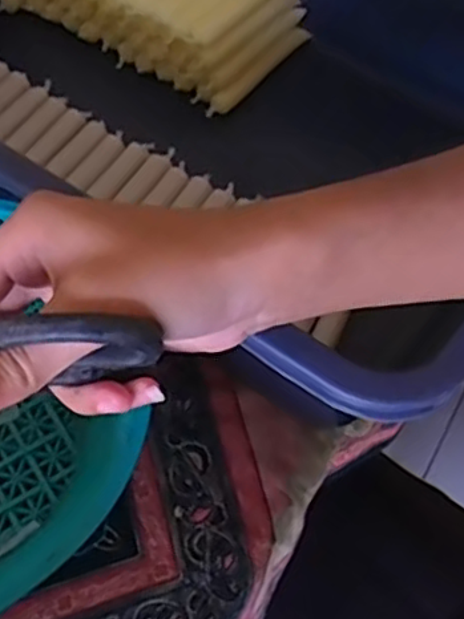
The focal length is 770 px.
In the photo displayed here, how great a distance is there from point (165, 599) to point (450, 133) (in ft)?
1.431

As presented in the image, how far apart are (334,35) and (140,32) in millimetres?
161

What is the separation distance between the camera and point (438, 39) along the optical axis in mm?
597

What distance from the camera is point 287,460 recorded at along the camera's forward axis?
0.472 metres

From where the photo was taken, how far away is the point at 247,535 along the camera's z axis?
44.8 centimetres

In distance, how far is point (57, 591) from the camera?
0.426 meters

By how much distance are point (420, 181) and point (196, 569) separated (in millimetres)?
257

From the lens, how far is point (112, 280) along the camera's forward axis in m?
0.242

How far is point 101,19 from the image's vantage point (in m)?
0.613

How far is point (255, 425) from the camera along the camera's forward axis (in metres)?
0.482

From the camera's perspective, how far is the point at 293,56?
0.669 metres

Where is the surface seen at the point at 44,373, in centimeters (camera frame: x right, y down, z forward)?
(-5.9, 2.1, 24.2)

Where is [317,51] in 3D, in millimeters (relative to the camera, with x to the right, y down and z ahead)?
(71, -216, 655)

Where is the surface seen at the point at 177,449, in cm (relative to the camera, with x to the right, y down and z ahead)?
(-3.4, 8.6, 47.2)

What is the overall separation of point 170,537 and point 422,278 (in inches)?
8.87

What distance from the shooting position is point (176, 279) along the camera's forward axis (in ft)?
0.819

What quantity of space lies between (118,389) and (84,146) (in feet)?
1.141
